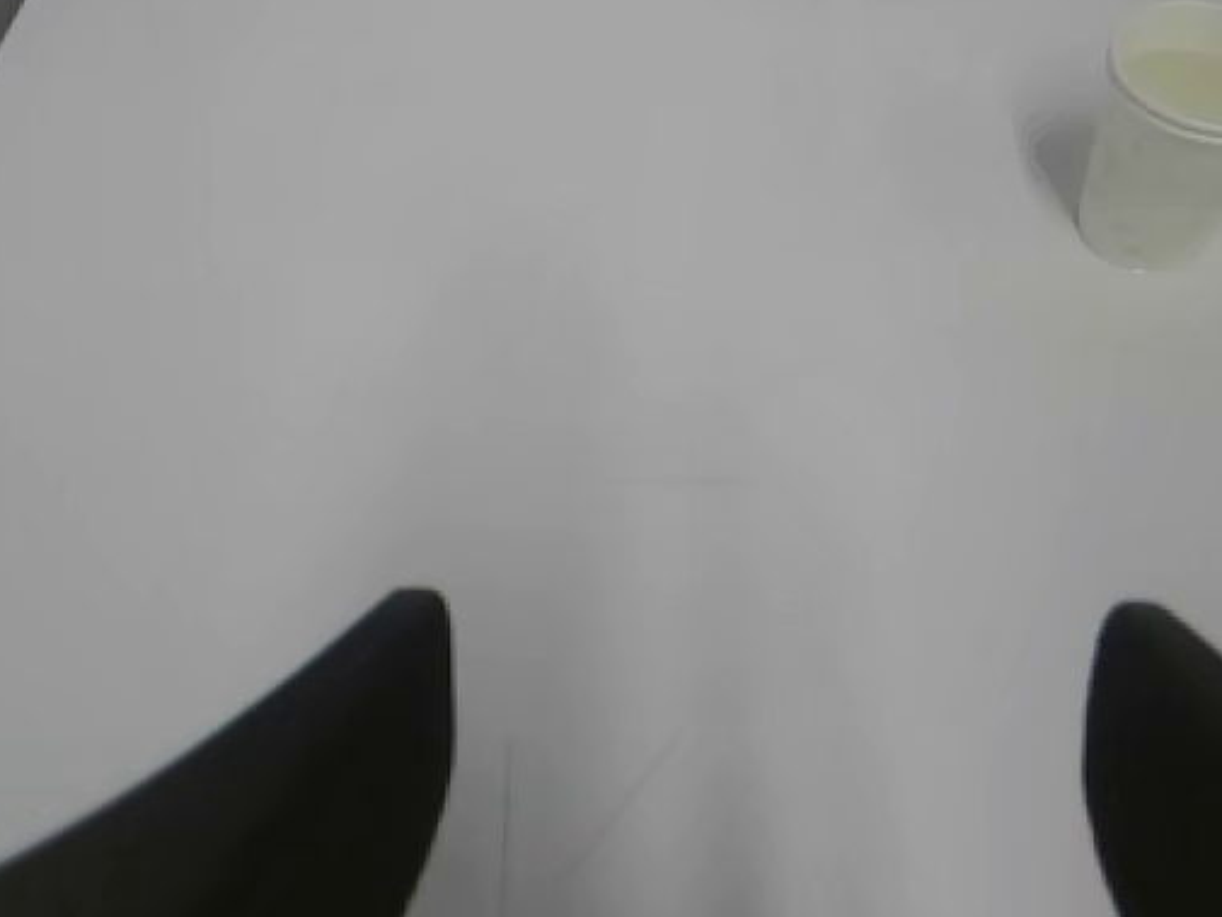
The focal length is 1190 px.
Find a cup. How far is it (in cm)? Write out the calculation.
Location: (1203, 76)
Endpoints: (1169, 266), (1218, 5)
Apparent span = √((1218 - 1169)² + (266 - 5)²) = 266 px
True span ≈ 9.7 cm
Depth = focal length × true span / apparent span = 1190 × 9.7 / 266 = 43.4 cm
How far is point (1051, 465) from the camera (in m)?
0.41
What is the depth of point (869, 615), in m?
0.37
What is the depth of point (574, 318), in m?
0.45
